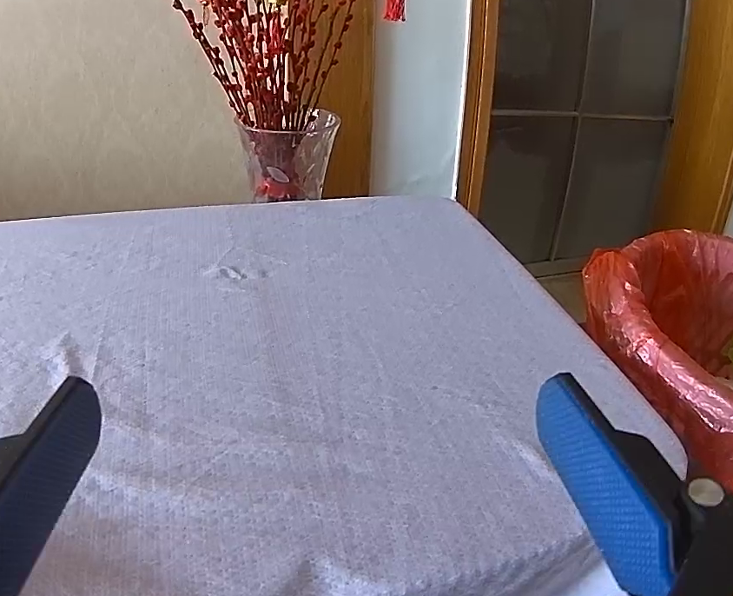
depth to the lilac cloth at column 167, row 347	31.6 cm
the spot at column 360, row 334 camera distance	34.2 cm
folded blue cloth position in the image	not in frame
